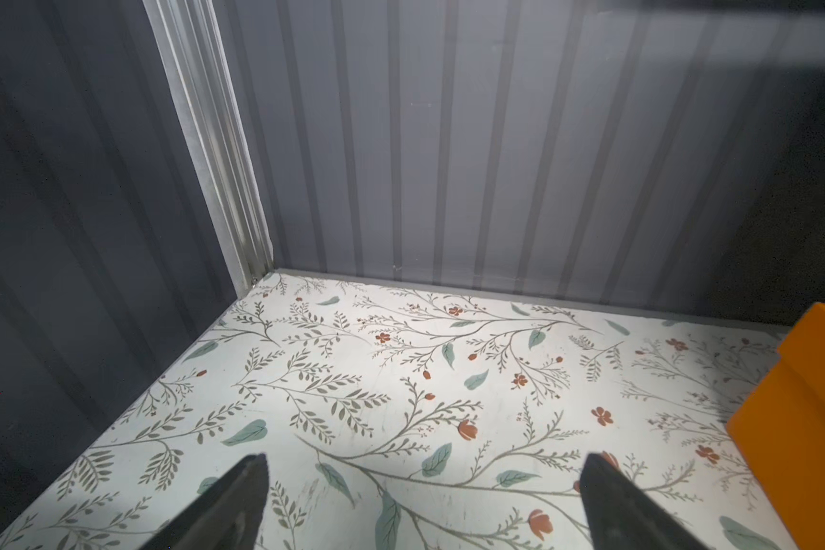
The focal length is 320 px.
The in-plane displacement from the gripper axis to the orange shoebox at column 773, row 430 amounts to 25 cm right and 10 cm down.
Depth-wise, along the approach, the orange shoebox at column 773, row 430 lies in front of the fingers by 10 cm.
